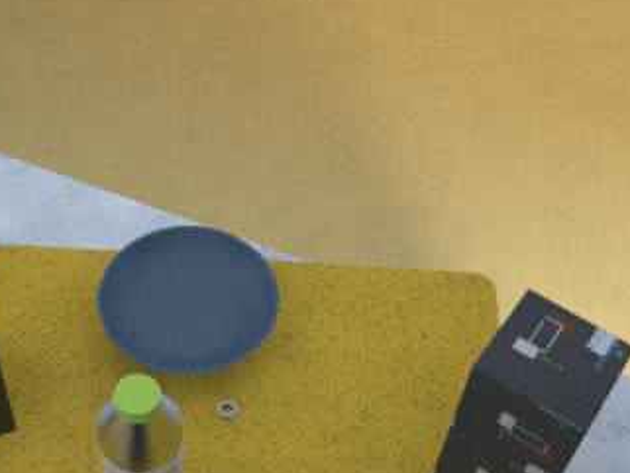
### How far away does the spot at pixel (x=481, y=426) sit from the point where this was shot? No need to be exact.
73 cm

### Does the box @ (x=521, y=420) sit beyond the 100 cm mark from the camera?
No

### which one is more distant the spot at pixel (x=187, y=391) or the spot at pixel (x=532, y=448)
The spot at pixel (x=187, y=391)

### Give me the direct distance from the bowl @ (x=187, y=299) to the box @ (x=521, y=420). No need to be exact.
33 cm

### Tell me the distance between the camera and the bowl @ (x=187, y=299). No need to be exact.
94 cm

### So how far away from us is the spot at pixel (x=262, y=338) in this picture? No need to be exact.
90 cm

